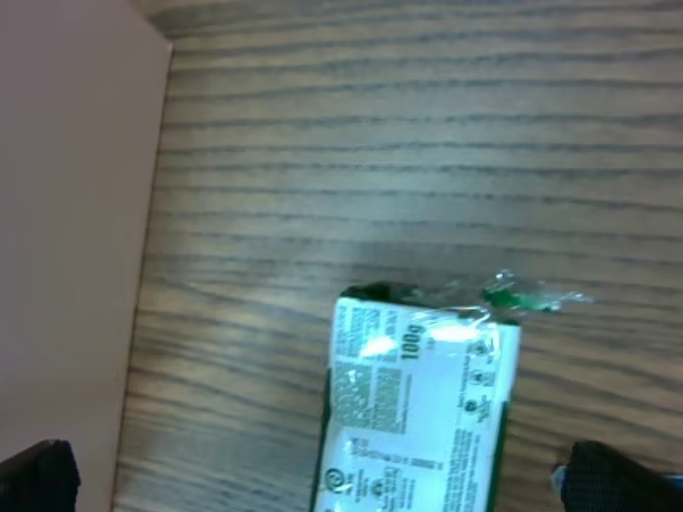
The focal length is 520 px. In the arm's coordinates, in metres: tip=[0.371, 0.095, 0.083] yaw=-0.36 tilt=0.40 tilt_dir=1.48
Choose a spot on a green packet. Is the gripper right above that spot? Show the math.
Green packet: pixel (423, 349)
Going straight down, the gripper lands at: (336, 386)
Gap right in the image ~ 0.026 m
Gap up in the image ~ 0.013 m
Image right, in the arm's axes = (cos(yaw), sin(yaw)) = (cos(-0.36), sin(-0.36)) = (0.936, -0.352)
Image up, in the arm's axes = (-sin(yaw), cos(yaw)) = (0.352, 0.936)
Move = gap right * image right + gap up * image up = 0.026 * (0.936, -0.352) + 0.013 * (0.352, 0.936) = (0.029, 0.003) m
New position = tip + move = (0.371, 0.095) + (0.029, 0.003) = (0.400, 0.098) m
Length of the move = sqrt(0.029**2 + 0.003**2) = 0.029 m
Lined up (within 0.02 m)? 0.029 >= 0.02, so no
